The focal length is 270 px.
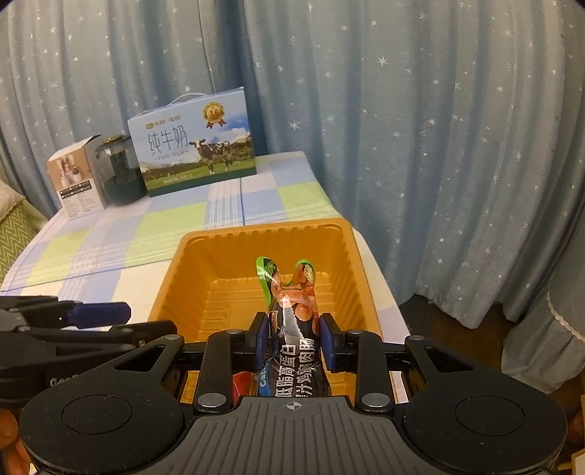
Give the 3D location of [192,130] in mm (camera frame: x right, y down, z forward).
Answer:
(-222, -242, 570)

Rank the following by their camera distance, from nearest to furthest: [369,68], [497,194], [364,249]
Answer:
[364,249] → [369,68] → [497,194]

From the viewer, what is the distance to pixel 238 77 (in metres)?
0.738

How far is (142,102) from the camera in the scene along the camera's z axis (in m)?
0.768

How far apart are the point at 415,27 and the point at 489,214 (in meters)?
0.648

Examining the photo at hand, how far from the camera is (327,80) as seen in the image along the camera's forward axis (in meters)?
0.677

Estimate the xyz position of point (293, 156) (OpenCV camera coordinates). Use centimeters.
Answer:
(0.3, -21.9, 73.7)

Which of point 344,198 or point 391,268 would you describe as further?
point 391,268

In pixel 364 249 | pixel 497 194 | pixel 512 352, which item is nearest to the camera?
pixel 364 249

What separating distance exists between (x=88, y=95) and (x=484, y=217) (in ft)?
4.966

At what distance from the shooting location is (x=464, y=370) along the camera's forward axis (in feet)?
0.210

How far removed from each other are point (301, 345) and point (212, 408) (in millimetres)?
77

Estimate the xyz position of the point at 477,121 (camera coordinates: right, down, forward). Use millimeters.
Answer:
(577, -374, 685)

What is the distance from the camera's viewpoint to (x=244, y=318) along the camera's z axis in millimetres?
322

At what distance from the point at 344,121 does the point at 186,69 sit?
465mm

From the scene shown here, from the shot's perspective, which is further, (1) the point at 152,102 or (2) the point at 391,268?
(2) the point at 391,268

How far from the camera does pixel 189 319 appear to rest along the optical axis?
0.300m

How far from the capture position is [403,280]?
1.090 meters

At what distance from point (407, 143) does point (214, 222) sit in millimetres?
584

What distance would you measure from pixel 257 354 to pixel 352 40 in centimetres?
77.8

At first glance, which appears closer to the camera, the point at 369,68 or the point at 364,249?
the point at 364,249

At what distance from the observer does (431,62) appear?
1.993ft

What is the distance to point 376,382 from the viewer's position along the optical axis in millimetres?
63
